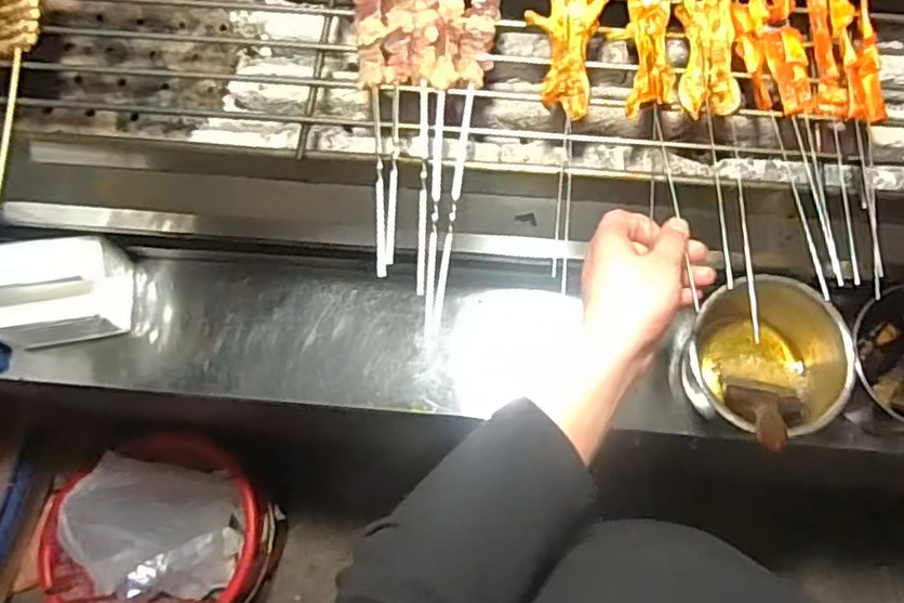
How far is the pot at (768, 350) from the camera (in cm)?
63.2
